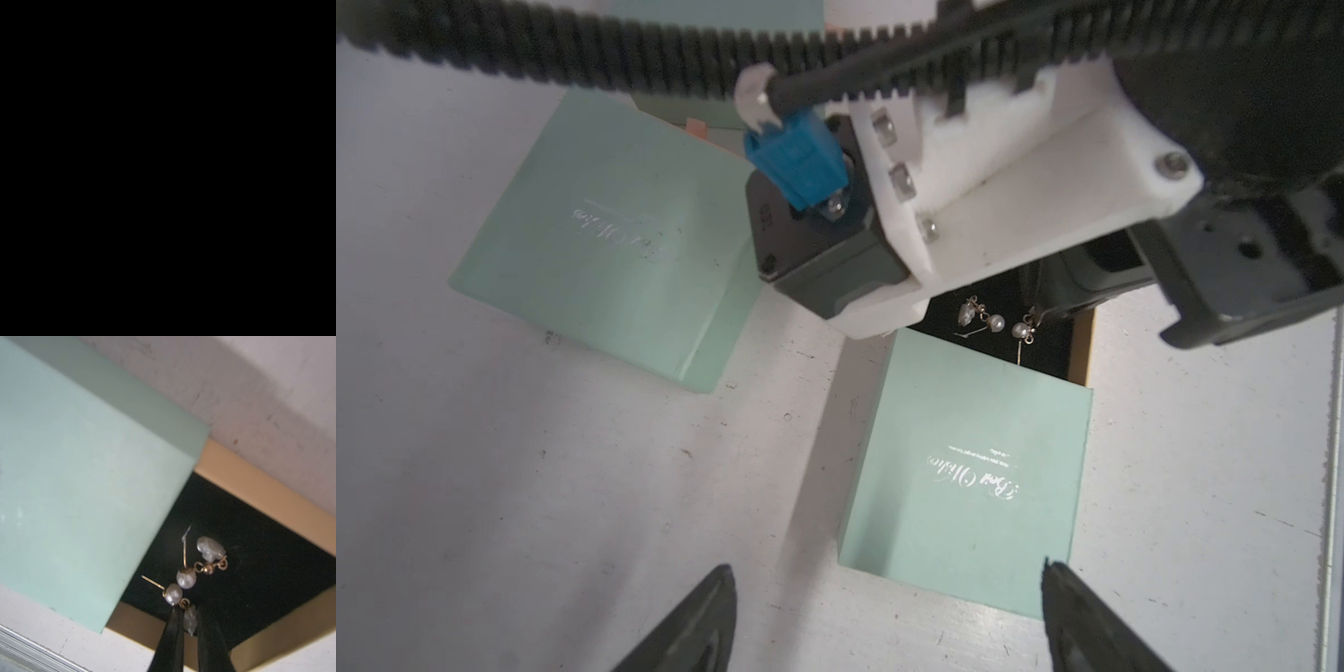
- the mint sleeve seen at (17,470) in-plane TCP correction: 2 in left, 3 in up
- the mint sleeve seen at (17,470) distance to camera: 2 in
